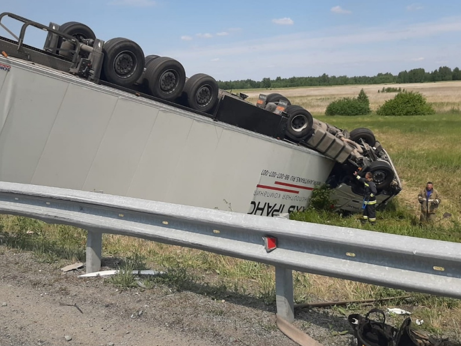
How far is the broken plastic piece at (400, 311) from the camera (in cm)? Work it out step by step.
Endpoints: (386, 310), (411, 313)
True size ~ 14.8 cm
Size in pixels = sqrt((411 - 386)**2 + (313 - 310)**2) = 25 px
Focal length ~ 490 px
Depth = focal length * true size / size in pixels = 490 * 14.8 / 25 = 290.1 cm
